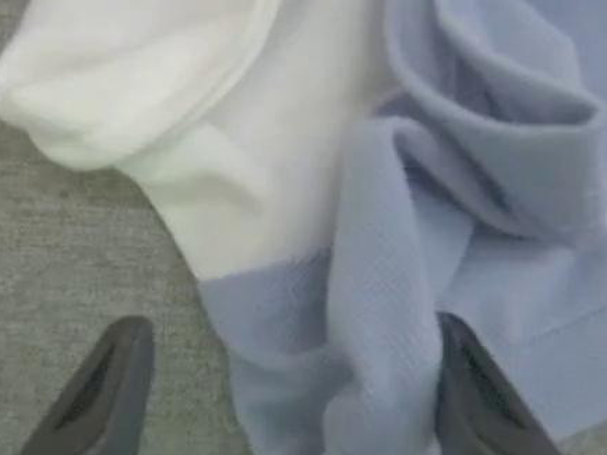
| camera range to point (43,232) | 4.9 in |
| measured depth of point (483,4) | 5.1 in |
| point (108,87) z-depth | 4.6 in |
| closer to viewer point (27,311) vs point (131,339) | point (131,339) |
